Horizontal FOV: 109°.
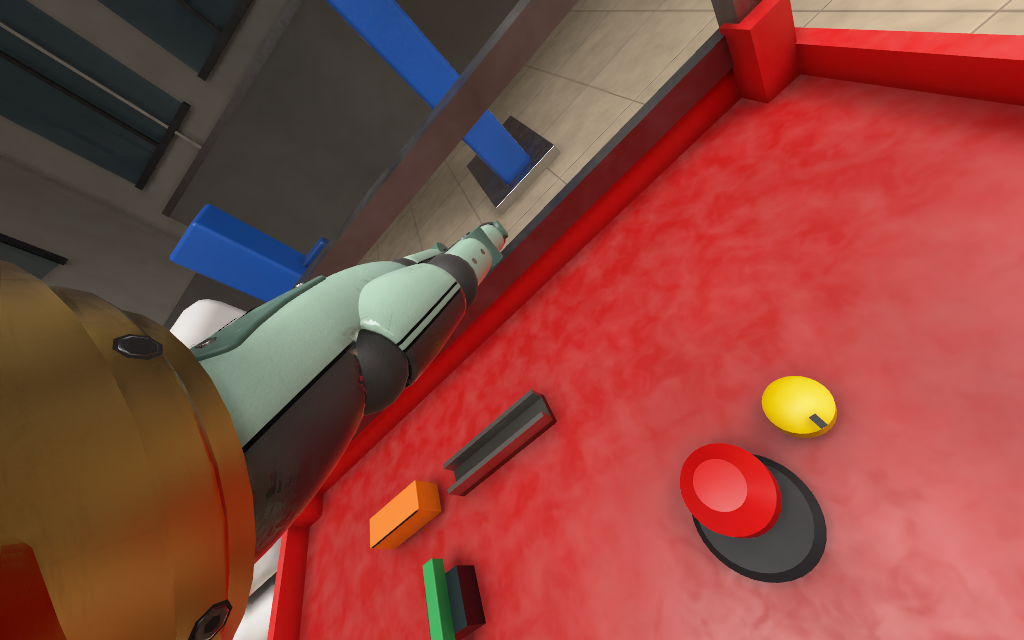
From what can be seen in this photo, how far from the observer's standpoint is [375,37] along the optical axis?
186.2 centimetres

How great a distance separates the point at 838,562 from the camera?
30.7cm

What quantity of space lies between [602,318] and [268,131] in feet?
13.343

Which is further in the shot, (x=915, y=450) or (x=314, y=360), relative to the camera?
(x=915, y=450)

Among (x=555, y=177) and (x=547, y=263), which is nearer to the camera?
(x=547, y=263)

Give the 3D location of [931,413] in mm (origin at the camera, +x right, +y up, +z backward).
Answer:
(356, -79, -310)

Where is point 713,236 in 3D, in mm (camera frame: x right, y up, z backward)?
(284, 118, -516)

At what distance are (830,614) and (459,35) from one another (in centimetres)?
426.6

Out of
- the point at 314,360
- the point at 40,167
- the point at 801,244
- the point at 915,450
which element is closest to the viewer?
the point at 314,360

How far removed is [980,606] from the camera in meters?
0.256

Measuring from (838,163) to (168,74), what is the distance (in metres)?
4.460

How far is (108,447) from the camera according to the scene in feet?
0.101

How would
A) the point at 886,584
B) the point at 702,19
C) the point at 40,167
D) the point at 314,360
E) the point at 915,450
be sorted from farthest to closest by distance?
the point at 40,167
the point at 702,19
the point at 915,450
the point at 886,584
the point at 314,360

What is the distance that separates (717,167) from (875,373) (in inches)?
14.18

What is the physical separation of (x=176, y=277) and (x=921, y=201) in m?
4.637

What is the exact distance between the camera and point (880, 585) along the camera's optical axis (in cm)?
28.8

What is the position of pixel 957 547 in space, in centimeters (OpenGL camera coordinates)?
(33.2, -17.0, -27.2)

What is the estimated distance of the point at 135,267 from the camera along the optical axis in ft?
10.332

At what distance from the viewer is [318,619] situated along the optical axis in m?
0.712

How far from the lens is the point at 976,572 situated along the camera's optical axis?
263 mm

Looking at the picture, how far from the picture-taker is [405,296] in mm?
85

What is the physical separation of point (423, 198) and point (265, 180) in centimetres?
152.5

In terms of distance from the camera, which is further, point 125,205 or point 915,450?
point 125,205
